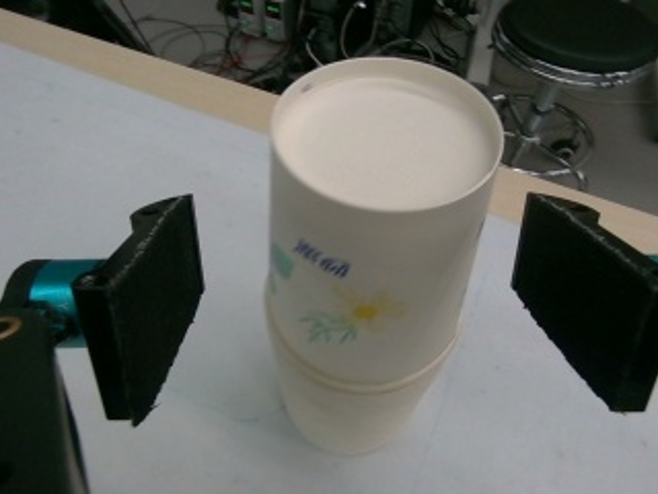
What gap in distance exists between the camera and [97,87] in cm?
41.1

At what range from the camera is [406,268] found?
0.103 metres

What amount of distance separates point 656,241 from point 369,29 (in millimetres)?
1436

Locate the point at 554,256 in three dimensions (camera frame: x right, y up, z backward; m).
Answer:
(0.048, -0.002, -0.096)

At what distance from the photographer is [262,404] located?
0.791ft

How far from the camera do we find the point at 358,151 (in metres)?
0.101

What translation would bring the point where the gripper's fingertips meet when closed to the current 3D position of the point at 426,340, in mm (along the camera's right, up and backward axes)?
(22, -21, -20)

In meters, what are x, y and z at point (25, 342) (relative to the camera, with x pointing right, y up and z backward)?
(-0.042, -0.013, -0.061)

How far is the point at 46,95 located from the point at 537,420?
0.465 m

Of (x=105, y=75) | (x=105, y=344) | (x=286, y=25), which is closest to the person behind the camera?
(x=105, y=344)

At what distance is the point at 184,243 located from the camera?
9.6 centimetres

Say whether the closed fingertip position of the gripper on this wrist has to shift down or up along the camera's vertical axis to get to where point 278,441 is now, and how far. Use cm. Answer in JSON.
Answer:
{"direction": "down", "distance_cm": 9.4}

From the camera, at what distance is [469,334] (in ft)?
0.875

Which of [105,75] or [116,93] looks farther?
[105,75]

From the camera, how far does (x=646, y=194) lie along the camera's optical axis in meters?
1.249

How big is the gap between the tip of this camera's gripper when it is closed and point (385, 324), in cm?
1.7

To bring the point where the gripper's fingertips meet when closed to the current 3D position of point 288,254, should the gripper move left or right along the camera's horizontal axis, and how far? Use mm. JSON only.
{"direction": "left", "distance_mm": 18}

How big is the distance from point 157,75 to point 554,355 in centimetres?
43.3

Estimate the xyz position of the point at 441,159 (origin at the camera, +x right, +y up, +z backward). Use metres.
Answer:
(0.025, 0.020, -0.101)

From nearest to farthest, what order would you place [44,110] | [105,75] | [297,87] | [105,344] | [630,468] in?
[105,344] < [297,87] < [630,468] < [44,110] < [105,75]

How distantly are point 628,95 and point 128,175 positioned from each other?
1716 mm

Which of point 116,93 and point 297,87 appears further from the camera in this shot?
point 116,93

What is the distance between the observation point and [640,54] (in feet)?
2.731

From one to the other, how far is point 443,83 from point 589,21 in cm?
101.3

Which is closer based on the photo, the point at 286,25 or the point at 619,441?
the point at 619,441

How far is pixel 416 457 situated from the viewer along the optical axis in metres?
0.227

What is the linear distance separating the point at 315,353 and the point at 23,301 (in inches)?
3.35
